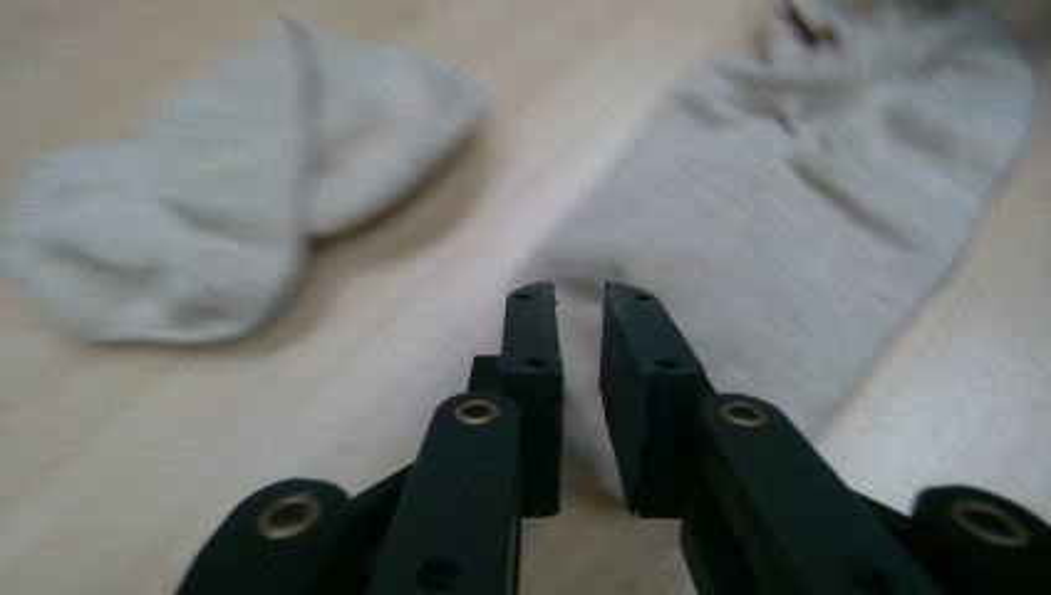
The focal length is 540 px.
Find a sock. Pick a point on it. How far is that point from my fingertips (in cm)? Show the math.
Where the fingertips would meet: at (571, 333), depth ≈ 11.4 cm
Sock: at (782, 209), depth ≈ 13.8 cm
Forward = object depth - fingertip depth = 13.8 - 11.4 = 2.4 cm
Right of the fingertips ≈ 5.6 cm
Down from the fingertips ≈ -3.0 cm
Total distance = √(forward² + right² + down²) = √(2.4² + 5.6² + (-3.0)²) = 6.8 cm
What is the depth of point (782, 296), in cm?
12.2
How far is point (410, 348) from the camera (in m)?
0.130
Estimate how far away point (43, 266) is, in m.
0.140
